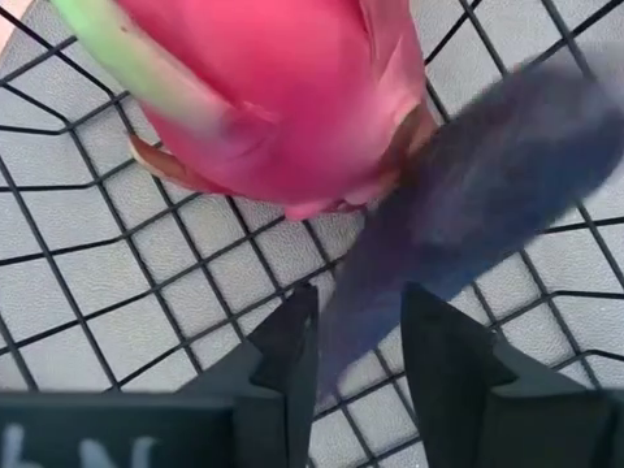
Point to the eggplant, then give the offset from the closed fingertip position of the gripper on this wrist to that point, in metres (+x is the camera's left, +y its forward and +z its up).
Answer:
(486, 195), offset (-0.038, 0.008, 0.029)

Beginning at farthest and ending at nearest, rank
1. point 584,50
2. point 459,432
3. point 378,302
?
point 584,50, point 378,302, point 459,432

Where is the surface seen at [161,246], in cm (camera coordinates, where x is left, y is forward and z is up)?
(6.9, 19.5, -0.6)

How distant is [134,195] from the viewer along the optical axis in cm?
19.6

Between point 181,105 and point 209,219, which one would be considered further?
point 209,219

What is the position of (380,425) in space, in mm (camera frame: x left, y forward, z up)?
(-30, 184, -84)

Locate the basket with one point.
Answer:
(55, 260)

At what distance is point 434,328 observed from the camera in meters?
0.079

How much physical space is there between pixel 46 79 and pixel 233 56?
159mm

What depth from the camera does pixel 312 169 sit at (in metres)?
0.114

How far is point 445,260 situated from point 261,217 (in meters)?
0.089

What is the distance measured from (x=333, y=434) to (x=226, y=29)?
0.546 feet

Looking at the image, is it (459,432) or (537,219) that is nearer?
(459,432)

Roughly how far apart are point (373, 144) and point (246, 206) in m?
0.091

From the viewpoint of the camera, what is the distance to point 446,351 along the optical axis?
7.4cm

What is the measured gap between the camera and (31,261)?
0.662 feet

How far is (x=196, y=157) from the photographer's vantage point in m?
0.112

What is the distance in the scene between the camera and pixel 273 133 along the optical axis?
10.4 centimetres

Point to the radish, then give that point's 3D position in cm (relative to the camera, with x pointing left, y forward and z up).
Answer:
(277,105), at (0.8, 10.0, 3.0)

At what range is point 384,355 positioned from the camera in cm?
18.4
